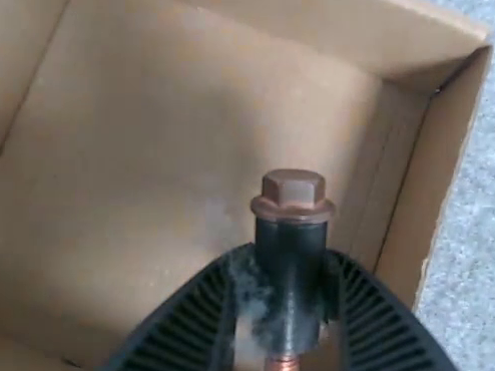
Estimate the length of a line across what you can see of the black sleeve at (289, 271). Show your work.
Actual span: about 3.3 cm
Edge pixels: (286, 357), (291, 224)
Span in the image = sqrt((291 - 286)^2 + (357 - 224)^2) = 133 px
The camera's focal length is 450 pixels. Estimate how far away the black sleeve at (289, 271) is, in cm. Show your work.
Distance from the camera = focal length * actual span / span in the image = 450 * 3.3 / 133 = 11.2 cm
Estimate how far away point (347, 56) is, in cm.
18.3
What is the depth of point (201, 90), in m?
0.19
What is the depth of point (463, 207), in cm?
18.7
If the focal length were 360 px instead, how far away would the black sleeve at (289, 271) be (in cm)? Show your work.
Distance from the camera = focal length * actual span / span in the image = 360 * 3.3 / 133 = 8.9 cm
